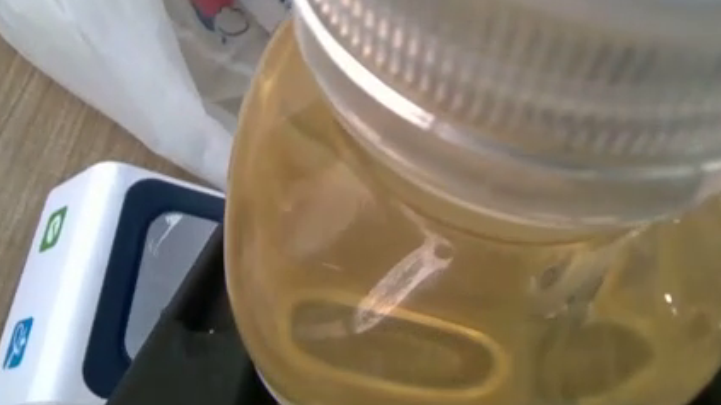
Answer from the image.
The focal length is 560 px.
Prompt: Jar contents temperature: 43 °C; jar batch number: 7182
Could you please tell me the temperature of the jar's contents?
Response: 43 °C

Prompt: Any idea how far the spot located at (98, 308) is from the surface at (7, 293), in centimetres? Reply in plain English.
Response: About 6.0cm apart.

Prompt: Measure the straight-line distance from the spot located at (115, 22) to the surface at (155, 211). Answer in centimetres. Reply in plain English.
Response: About 7.6cm.

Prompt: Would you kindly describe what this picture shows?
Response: A close-up of a clear jar with a silvery ridged lid and yellowish contents, beside a white and dark blue object and some whitish, crinkled material on a wood-grain surface.

Prompt: I'm checking: the spot located at (98, 308) further than 30cm from the camera?
Response: No.

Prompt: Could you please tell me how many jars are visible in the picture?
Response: There is one jar in the picture.

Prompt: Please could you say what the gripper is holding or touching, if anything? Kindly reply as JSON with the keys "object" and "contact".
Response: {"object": "jar with a silvery lid", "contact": "unclear"}

